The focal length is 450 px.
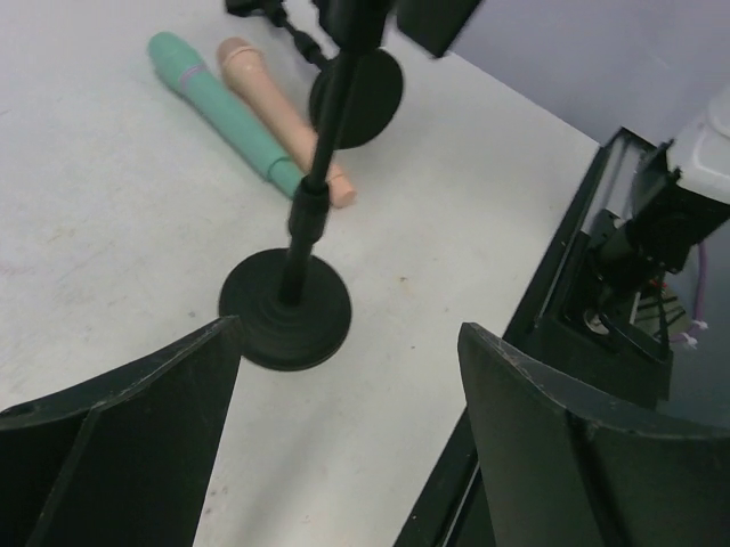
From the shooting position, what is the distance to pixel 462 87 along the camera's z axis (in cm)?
63.2

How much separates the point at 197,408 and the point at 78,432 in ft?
0.158

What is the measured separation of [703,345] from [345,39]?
1.706ft

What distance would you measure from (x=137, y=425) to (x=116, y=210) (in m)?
0.355

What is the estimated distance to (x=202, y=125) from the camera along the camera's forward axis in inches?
18.25

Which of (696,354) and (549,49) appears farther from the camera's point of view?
(549,49)

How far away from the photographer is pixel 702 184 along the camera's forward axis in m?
0.360

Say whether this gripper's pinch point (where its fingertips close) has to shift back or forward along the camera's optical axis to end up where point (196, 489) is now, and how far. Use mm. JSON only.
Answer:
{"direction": "back", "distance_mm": 35}

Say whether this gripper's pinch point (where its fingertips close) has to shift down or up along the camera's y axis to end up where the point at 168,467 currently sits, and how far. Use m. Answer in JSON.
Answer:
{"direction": "down", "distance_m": 0.025}

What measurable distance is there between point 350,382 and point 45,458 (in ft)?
0.997

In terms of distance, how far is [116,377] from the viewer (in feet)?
0.307

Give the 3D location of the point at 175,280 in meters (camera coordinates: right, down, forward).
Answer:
(-0.153, 0.002, 0.364)

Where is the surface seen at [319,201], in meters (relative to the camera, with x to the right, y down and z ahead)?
(-0.024, -0.044, 0.255)

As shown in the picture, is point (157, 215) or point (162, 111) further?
point (162, 111)

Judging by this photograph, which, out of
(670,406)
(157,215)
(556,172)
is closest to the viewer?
(157,215)

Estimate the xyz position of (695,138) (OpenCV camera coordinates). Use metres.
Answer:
(0.271, -0.114, 0.361)

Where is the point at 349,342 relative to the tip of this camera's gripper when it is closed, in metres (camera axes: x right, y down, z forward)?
(-0.006, 0.036, 0.226)

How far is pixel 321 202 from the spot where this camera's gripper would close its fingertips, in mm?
124

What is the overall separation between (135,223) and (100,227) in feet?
0.086

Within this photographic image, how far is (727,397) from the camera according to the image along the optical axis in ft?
1.493

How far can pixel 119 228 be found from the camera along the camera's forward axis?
37.7 centimetres

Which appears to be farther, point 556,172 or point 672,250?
point 556,172

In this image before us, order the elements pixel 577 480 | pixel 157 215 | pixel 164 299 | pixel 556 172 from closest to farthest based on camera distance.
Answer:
1. pixel 577 480
2. pixel 164 299
3. pixel 157 215
4. pixel 556 172

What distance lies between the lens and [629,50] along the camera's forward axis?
0.607m

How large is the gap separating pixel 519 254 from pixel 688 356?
0.208 metres

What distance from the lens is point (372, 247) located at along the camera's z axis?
436 mm

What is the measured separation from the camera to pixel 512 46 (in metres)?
0.676
